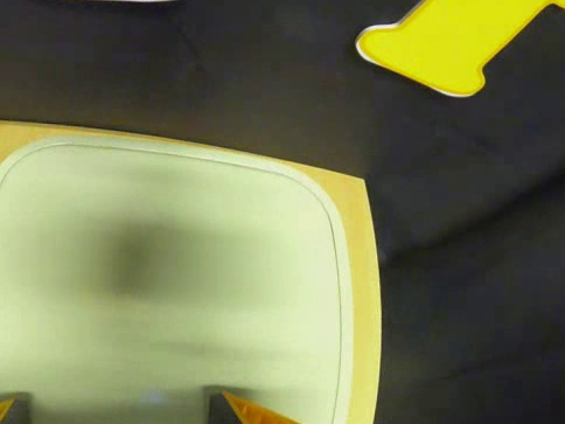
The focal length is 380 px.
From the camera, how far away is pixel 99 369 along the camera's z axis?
14.5cm

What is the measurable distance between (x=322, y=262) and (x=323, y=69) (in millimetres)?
255

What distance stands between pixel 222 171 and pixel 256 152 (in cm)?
35.9

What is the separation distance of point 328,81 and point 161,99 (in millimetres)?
207

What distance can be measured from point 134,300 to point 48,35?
0.331 metres

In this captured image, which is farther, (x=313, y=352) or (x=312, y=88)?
(x=312, y=88)

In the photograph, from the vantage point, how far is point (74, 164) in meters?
0.200

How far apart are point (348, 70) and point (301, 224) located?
0.782 ft

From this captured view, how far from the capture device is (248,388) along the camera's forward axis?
0.557 ft

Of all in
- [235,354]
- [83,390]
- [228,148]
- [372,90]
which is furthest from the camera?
[228,148]

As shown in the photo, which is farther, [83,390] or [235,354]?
[235,354]

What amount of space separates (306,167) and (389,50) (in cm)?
31.5

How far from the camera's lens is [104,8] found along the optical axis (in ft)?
0.915

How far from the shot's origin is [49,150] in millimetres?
196

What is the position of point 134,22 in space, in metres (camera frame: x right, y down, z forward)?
(-0.116, -0.211, 0.305)

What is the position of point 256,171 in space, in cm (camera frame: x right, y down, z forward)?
(-1.6, -2.9, 24.2)

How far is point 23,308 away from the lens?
0.475 ft

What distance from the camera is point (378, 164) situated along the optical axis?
1.907 feet

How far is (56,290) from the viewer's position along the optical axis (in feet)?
0.516

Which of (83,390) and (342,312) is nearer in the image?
(83,390)

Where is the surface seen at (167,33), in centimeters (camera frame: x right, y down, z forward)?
(-9.1, -20.1, 32.4)

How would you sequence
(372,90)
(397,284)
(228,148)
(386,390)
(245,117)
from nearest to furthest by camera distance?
(372,90) → (245,117) → (228,148) → (386,390) → (397,284)

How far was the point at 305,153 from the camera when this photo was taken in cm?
58.1
